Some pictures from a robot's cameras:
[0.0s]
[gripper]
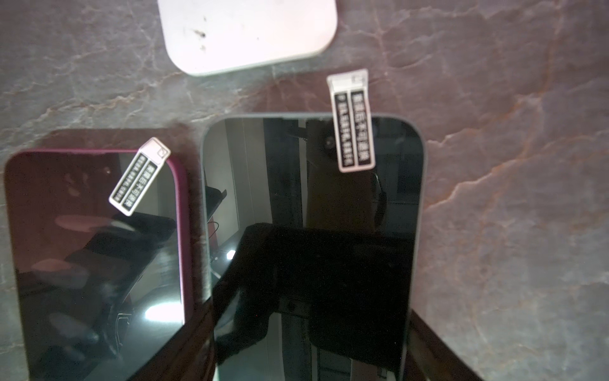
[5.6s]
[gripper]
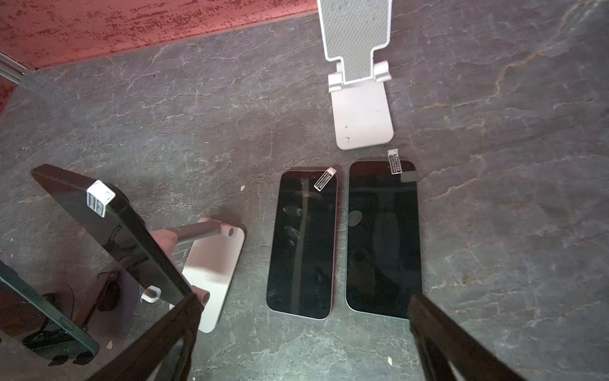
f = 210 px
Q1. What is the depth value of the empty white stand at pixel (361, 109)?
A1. 27.0 cm

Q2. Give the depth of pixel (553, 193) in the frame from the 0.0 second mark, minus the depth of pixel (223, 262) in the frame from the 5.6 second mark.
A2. -16.7 cm

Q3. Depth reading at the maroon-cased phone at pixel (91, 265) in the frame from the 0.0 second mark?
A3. 8.8 cm

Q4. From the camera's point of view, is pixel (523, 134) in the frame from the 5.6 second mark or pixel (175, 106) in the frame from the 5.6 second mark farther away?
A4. Pixel (175, 106) in the frame from the 5.6 second mark

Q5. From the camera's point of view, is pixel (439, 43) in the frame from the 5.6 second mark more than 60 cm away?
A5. No

